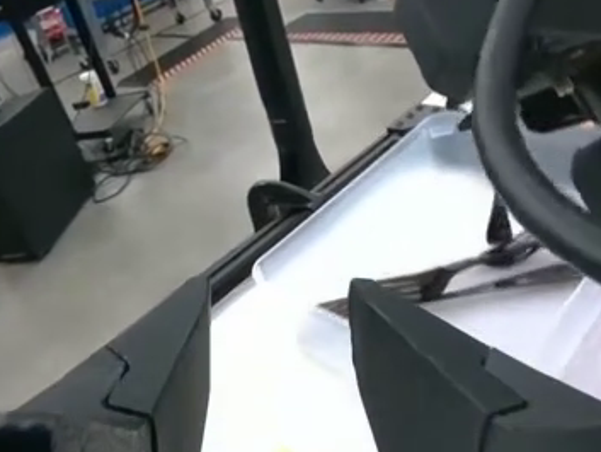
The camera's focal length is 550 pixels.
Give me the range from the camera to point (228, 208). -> around 222.5 centimeters
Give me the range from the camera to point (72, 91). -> around 338.9 centimeters
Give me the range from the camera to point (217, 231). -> around 211.5 centimeters
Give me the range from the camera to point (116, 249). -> around 217.5 centimeters
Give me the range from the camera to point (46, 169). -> around 232.0 centimeters
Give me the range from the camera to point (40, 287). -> around 208.3 centimeters
